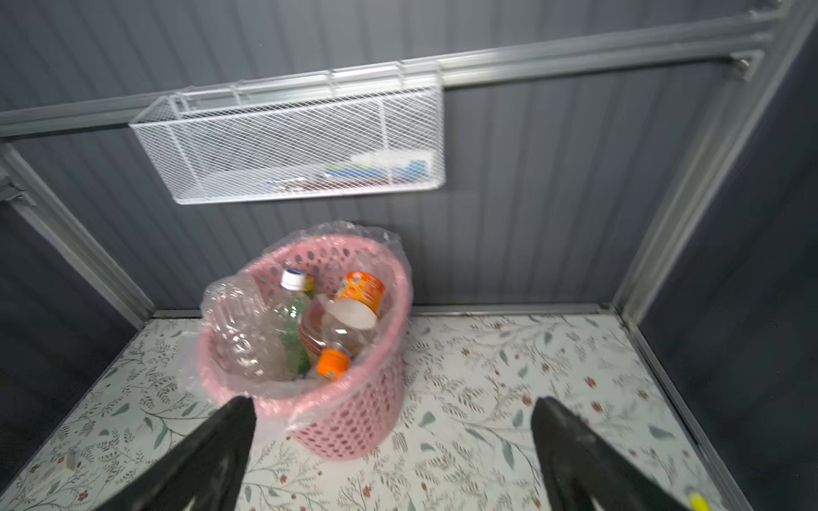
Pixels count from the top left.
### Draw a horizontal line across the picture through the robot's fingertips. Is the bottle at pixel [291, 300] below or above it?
above

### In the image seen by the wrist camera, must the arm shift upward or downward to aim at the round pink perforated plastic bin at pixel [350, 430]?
down

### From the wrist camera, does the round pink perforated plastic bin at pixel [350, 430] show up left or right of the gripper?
left

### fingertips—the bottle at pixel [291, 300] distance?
364 mm

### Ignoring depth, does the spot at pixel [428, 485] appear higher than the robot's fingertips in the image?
no

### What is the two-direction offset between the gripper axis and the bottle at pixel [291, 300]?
148 mm to the left, 167 mm down

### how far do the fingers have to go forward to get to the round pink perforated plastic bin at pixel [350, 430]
175 mm

